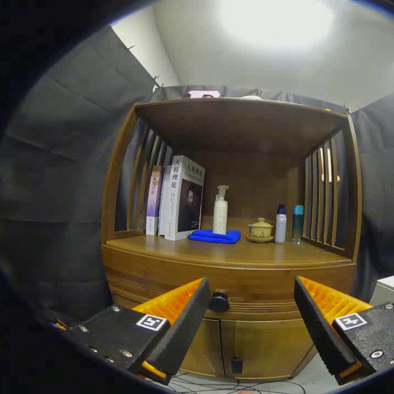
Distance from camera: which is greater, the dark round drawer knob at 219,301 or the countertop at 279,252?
countertop
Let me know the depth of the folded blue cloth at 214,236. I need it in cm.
49.3
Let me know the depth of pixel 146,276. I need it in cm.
31.7
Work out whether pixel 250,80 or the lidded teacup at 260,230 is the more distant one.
pixel 250,80
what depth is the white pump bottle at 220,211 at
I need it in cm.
54.8
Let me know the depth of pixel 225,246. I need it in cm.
44.5
